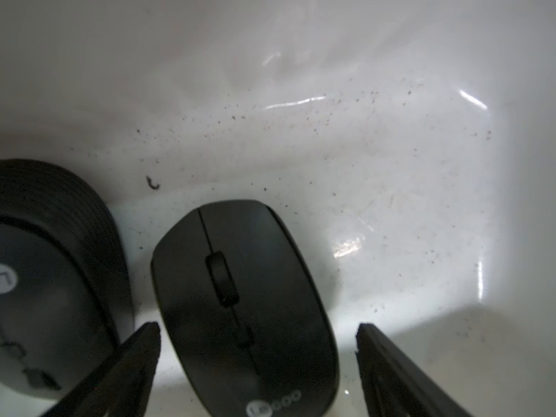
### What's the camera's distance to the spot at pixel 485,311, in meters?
I'd say 0.118 meters.

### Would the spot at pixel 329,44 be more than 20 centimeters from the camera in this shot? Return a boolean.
false

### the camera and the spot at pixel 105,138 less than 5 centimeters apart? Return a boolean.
false

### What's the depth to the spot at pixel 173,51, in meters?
It's about 0.077 meters away.

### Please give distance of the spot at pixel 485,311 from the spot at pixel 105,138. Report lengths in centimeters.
17.8 centimeters

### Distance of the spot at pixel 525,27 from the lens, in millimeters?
Maybe 87 millimeters.

